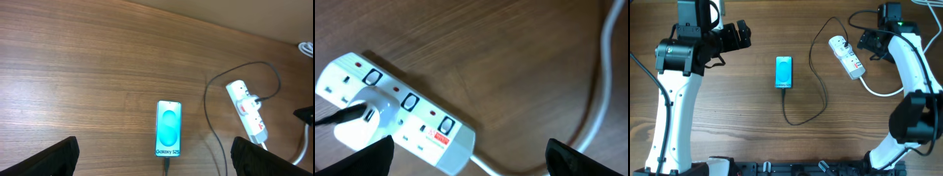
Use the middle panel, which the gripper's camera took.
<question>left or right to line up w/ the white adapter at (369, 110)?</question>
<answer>Left</answer>
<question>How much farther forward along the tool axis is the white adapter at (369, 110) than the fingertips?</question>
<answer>About 63 millimeters</answer>
